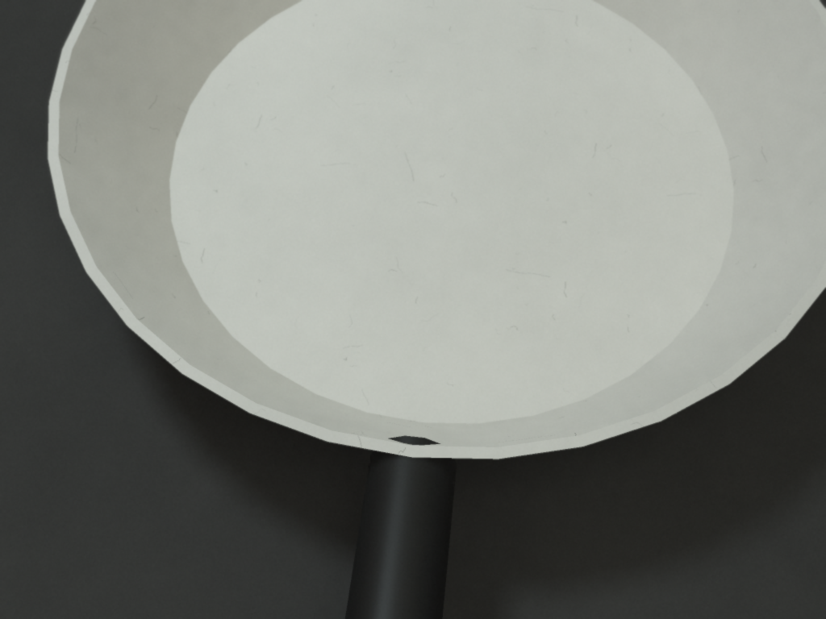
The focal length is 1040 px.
Question: Estimate depth: pixel (273,270). Answer in inches. Round it.
Answer: roughly 13 in

Question: Depth reading at pixel (322,346) (inches)? Round it.
Answer: roughly 12 in

Question: what depth is pixel (170,320) at
Answer in inches. Round it.
Answer: roughly 11 in

Question: Depth check: which is nearer the camera, pixel (275,193) or pixel (525,539)?
Answer: pixel (525,539)

